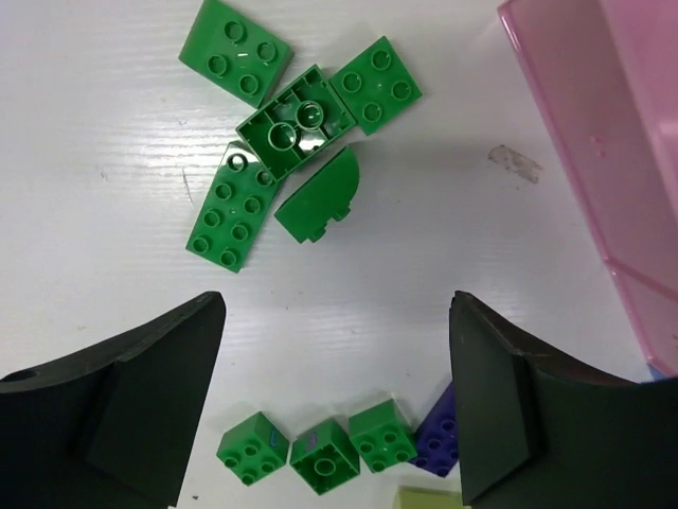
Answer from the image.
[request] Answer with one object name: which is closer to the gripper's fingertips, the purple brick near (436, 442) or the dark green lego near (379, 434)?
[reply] The dark green lego.
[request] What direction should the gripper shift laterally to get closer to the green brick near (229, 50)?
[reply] Left.
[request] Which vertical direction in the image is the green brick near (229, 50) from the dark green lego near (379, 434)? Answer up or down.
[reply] Up.
